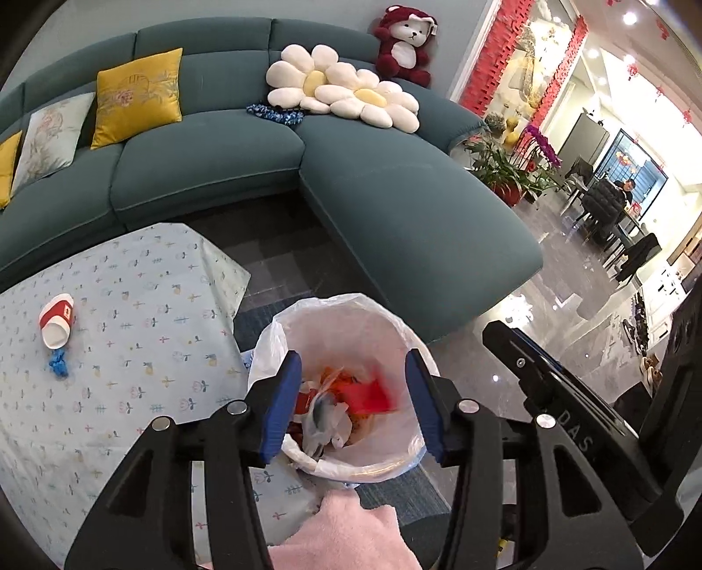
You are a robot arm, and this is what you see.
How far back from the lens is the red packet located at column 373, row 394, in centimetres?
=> Approximately 46.0 cm.
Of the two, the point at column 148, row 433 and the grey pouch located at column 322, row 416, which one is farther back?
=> The grey pouch located at column 322, row 416 is more distant.
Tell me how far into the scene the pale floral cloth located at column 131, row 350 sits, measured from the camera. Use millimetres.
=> Somewhere near 278 mm.
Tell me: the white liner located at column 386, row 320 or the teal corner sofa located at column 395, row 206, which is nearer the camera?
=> That's the white liner.
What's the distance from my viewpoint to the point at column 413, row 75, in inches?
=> Roughly 52.0 in from the viewpoint.
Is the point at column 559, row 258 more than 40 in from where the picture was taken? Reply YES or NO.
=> YES.
